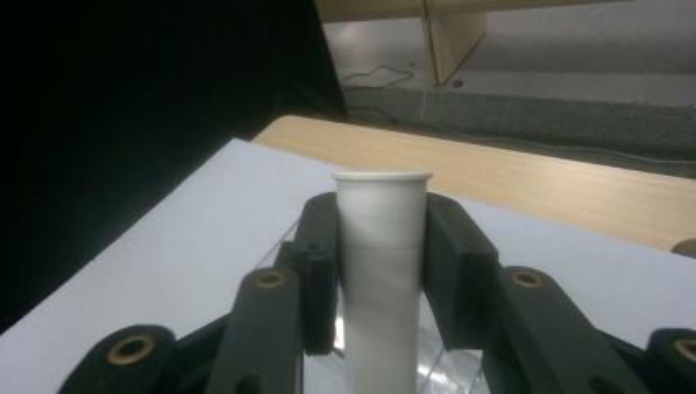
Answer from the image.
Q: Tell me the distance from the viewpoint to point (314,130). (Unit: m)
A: 0.541 metres.
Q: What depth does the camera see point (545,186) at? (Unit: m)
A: 0.340 metres.
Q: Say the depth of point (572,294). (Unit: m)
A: 0.244 metres.
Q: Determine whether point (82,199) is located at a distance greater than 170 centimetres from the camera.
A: Nope.
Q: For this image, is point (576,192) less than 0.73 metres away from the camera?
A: Yep.
